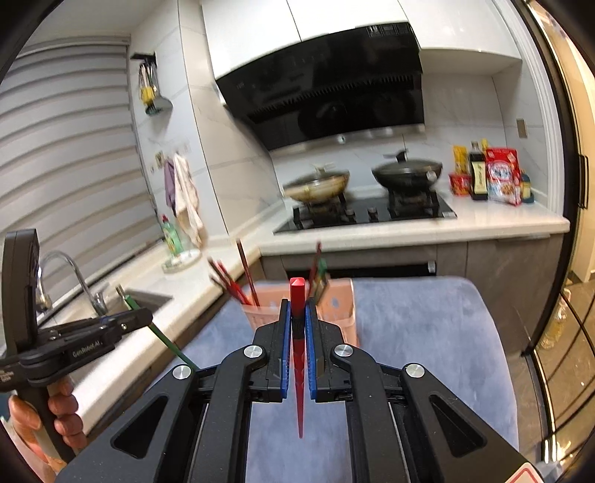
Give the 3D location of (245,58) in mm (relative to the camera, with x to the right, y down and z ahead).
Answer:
(-238, -852, 746)

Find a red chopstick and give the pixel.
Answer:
(298, 356)

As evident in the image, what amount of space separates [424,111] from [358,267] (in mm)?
920

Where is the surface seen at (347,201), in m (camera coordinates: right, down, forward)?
(0.262, -0.259, 1.212)

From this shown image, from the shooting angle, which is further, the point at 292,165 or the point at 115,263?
the point at 292,165

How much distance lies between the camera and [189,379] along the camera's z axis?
5.6cm

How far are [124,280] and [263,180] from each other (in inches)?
36.04

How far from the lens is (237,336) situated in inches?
20.43

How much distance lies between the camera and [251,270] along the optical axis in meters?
0.884

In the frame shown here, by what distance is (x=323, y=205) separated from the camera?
1068 millimetres

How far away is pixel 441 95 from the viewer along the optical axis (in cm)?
84.3

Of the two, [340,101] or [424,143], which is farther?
[424,143]

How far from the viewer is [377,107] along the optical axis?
910 millimetres

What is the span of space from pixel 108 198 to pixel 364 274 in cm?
120.9

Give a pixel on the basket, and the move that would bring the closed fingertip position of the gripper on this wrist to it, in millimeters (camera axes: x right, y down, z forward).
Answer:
(338, 308), offset (69, 67, 266)

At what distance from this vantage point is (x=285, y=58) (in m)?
0.707

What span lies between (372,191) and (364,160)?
0.181 m

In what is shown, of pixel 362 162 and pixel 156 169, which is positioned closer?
pixel 156 169

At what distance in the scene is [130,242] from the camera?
36.84 inches
